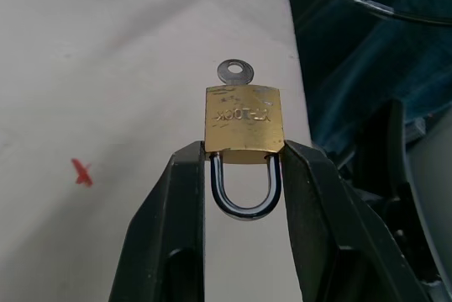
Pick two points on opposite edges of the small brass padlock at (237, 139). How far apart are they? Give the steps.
Real size ≈ 2.2 cm
Endpoints: (205, 139), (283, 139)
Size in the image = 283 - 205 = 78 px
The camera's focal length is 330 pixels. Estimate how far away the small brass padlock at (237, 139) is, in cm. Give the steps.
Distance from the camera = focal length × real size / size in the image = 330 × 2.2 / 78 = 9.3 cm
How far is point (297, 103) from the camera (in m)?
0.279
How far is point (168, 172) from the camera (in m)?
0.080
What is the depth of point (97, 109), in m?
0.181
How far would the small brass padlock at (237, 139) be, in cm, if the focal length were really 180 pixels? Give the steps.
Distance from the camera = focal length × real size / size in the image = 180 × 2.2 / 78 = 5.1 cm
